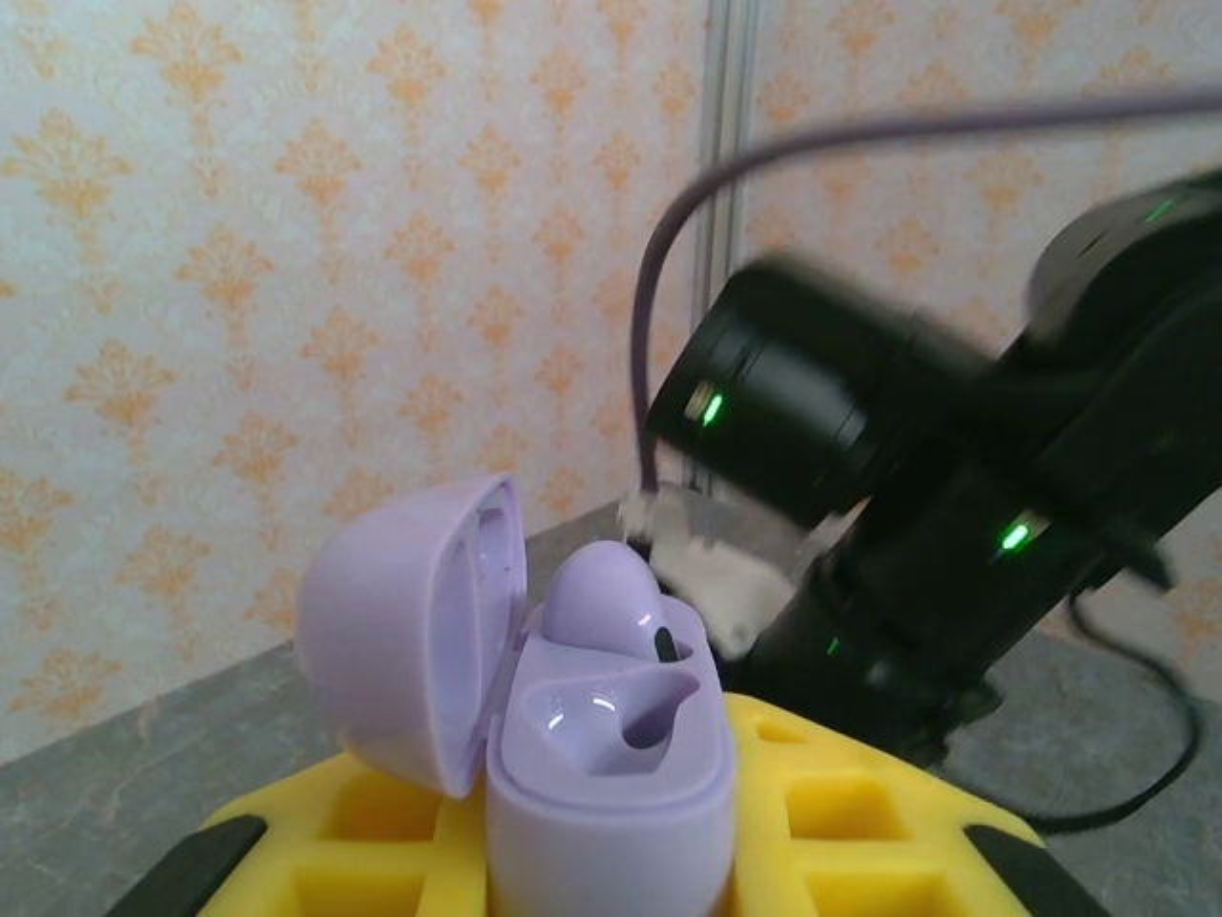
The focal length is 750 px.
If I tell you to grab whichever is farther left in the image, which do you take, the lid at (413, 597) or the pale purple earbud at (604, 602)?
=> the lid
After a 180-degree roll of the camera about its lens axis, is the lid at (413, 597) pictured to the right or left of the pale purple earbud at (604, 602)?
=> right
